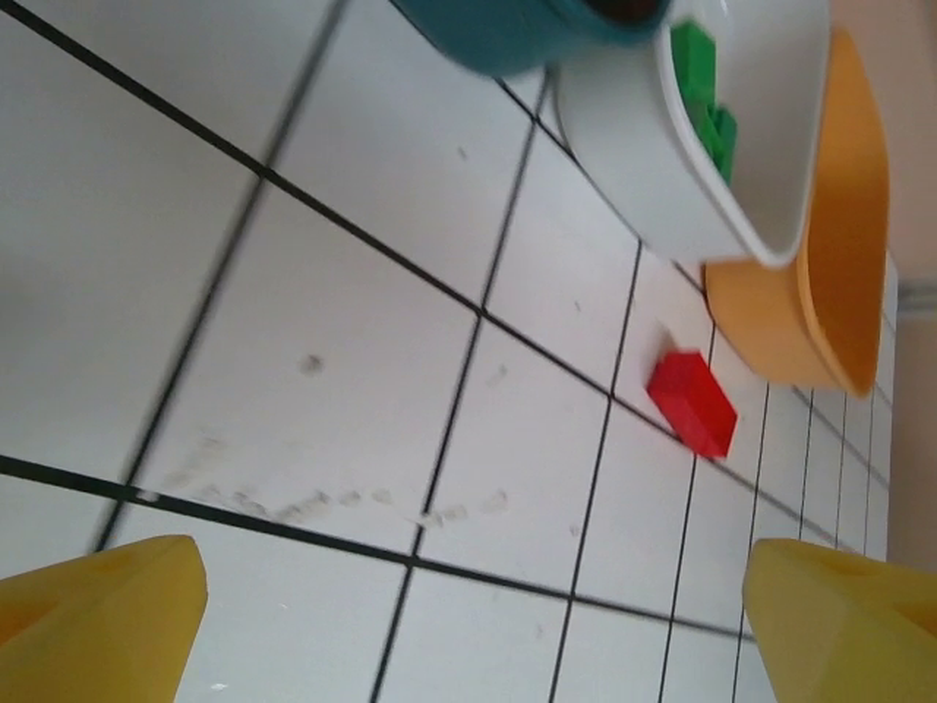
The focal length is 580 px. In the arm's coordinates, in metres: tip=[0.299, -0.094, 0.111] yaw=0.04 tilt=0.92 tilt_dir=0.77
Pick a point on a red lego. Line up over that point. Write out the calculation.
Red lego: at (684, 391)
Spot straight below the gripper: (227, 500)
Gap right in the image ≈ 0.229 m
Gap up in the image ≈ 0.037 m
Image right, in the arm's axes = (cos(yaw), sin(yaw)) = (cos(0.04), sin(0.04)) = (0.999, 0.040)
Image up, in the arm's axes = (-sin(yaw), cos(yaw)) = (-0.040, 0.999)
Move = gap right × image right + gap up × image up = 0.229 × (0.999, 0.040) + 0.037 × (-0.040, 0.999) = (0.227, 0.046) m
Target = tip + move = (0.299, -0.094) + (0.227, 0.046) = (0.526, -0.048) m
Length of the move = √(0.227² + 0.046²) = 0.232 m
Lined up already (within 0.02 m)? 0.232 ≥ 0.02, so no
